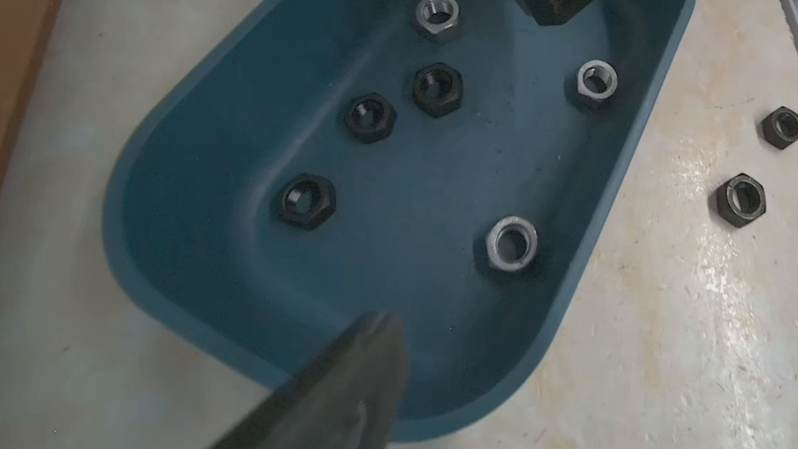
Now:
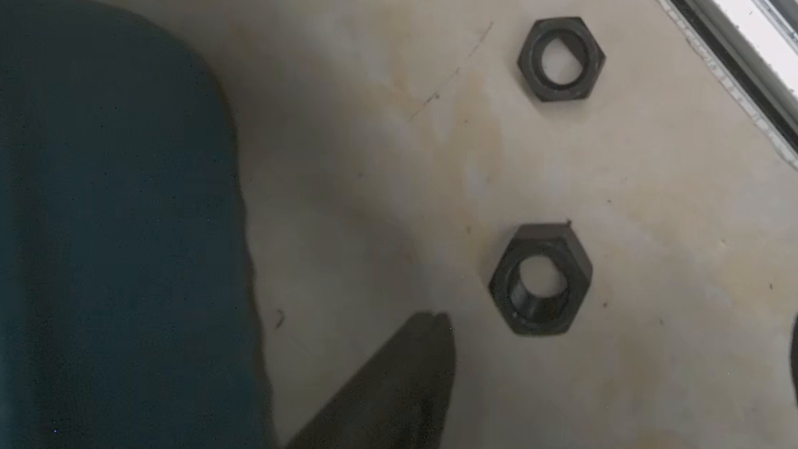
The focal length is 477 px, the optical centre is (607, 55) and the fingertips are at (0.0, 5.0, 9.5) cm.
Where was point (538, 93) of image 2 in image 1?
[765, 134]
